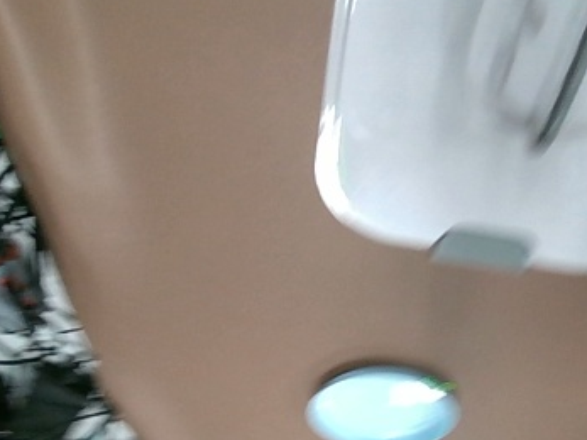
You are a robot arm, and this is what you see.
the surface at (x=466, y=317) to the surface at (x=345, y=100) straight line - 40.5 cm
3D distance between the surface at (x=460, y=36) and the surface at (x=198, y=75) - 26.8 cm
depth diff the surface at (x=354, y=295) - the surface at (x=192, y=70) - 15.3 cm
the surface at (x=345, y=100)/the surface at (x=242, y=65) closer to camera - The surface at (x=345, y=100)
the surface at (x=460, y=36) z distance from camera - 33.9 cm
